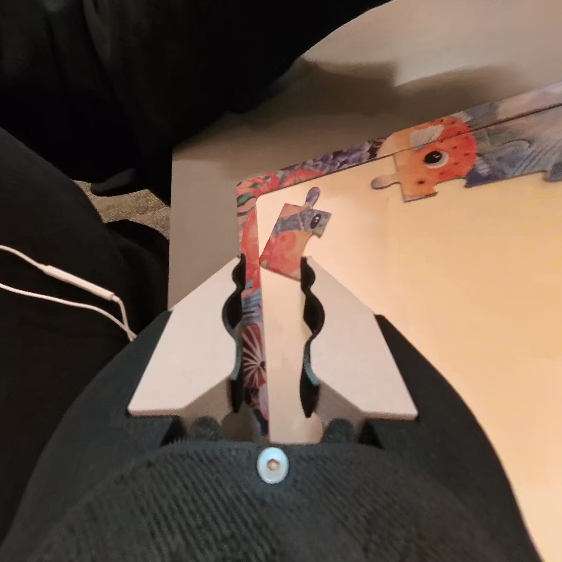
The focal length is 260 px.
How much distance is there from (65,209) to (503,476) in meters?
0.249

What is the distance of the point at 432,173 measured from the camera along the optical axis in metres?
0.153

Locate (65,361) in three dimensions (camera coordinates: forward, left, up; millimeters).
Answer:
(156, 130, -49)

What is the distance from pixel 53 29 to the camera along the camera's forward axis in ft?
0.611

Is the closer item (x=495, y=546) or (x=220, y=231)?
(x=495, y=546)

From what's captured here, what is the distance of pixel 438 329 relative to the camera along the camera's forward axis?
0.434 ft

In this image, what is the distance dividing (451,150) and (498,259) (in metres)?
0.068

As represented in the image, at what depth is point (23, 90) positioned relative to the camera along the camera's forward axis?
0.623 feet

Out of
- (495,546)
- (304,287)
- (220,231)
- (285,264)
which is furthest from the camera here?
(220,231)

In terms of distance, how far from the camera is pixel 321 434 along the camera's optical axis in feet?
0.449

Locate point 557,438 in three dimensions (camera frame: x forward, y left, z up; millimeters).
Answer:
(109, -111, -63)

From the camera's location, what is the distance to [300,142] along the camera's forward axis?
7.46 inches

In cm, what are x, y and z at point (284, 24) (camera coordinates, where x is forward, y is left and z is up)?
(15.8, -0.2, 15.2)

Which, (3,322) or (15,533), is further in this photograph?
(3,322)

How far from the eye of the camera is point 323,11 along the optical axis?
0.149 meters

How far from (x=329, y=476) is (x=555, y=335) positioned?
0.428 feet

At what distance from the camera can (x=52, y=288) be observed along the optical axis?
0.160m

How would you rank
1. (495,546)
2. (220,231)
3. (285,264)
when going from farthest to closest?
(220,231)
(285,264)
(495,546)

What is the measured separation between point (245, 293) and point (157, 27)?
18.4 centimetres

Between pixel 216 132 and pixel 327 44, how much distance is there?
4.23 inches

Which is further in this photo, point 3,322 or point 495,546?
point 3,322

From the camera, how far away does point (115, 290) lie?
7.47 inches

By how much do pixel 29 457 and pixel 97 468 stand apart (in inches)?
5.60
